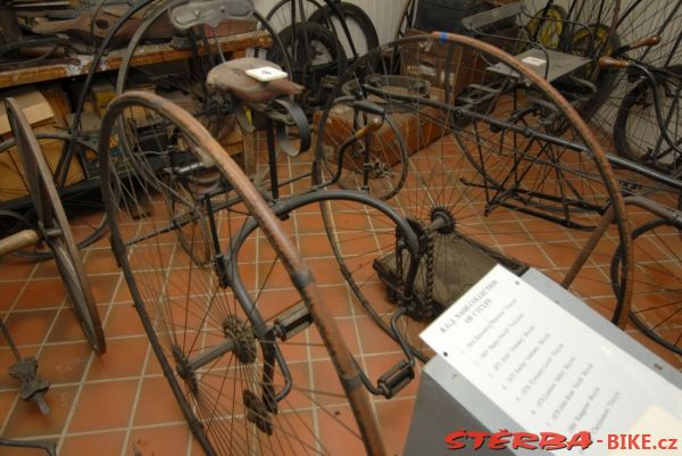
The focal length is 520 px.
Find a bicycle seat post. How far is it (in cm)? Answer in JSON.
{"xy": [272, 157], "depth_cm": 141.1}
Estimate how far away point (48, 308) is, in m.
1.57
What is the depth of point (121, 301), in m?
1.60
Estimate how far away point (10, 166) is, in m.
1.69
